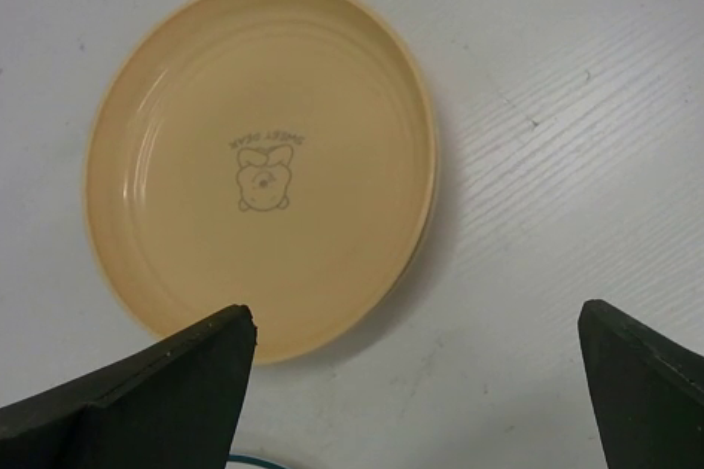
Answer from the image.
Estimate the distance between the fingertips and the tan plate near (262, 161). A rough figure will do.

About 20 centimeters from the tan plate near (262, 161).

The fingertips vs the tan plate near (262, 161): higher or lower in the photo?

The fingertips are lower in the photo.

